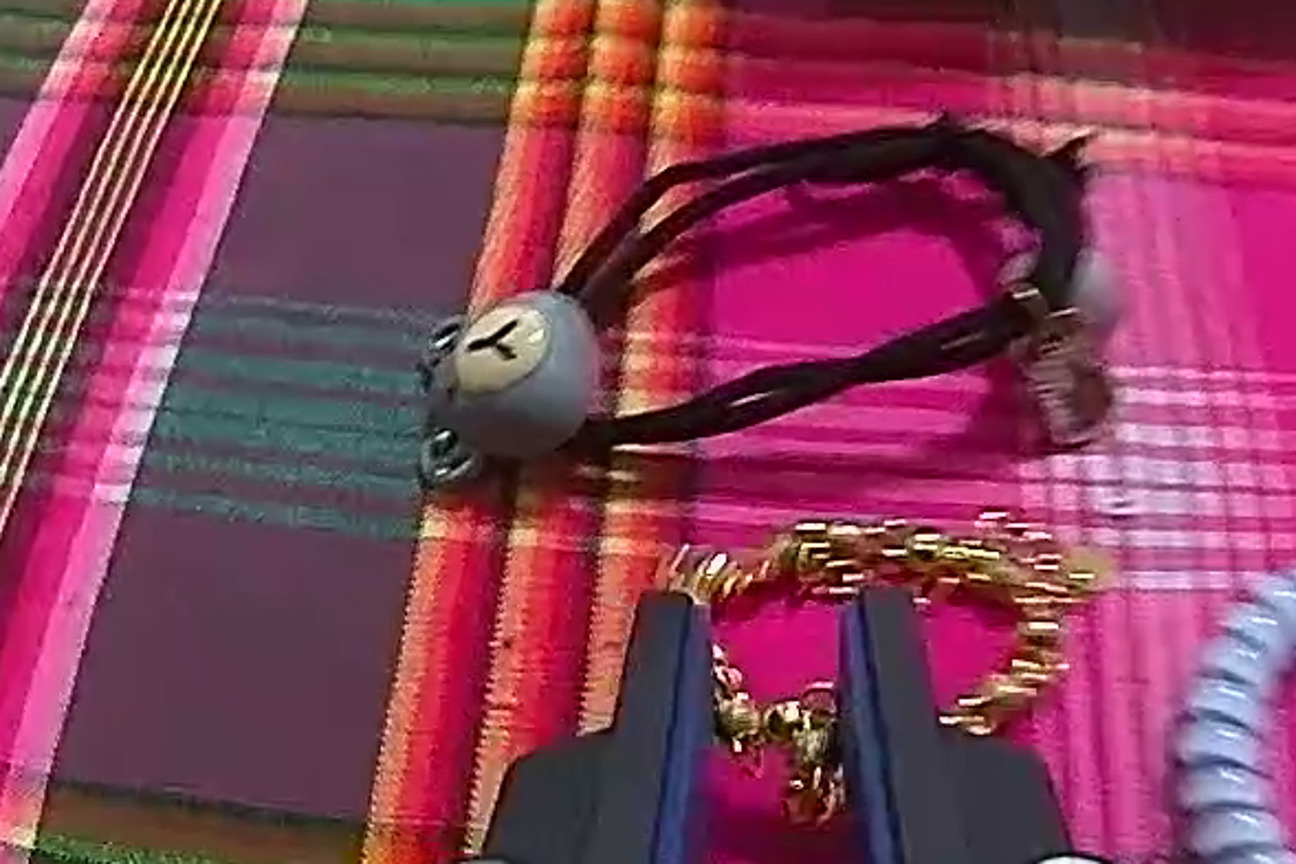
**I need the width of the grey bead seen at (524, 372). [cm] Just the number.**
2

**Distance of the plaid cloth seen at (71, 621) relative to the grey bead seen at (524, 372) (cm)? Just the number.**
6

